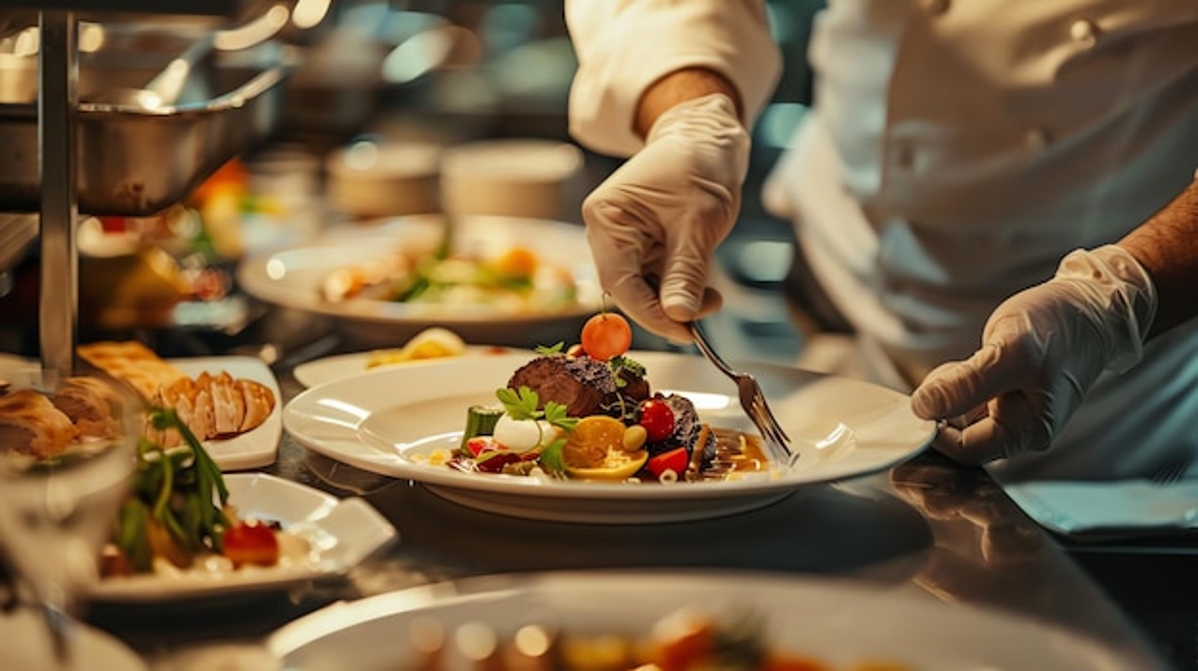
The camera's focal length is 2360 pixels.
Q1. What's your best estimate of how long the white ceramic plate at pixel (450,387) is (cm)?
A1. 29.8 cm

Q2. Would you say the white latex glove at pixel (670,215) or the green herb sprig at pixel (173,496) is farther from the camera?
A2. the white latex glove

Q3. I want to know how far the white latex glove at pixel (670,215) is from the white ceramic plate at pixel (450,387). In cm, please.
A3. 15.5 cm

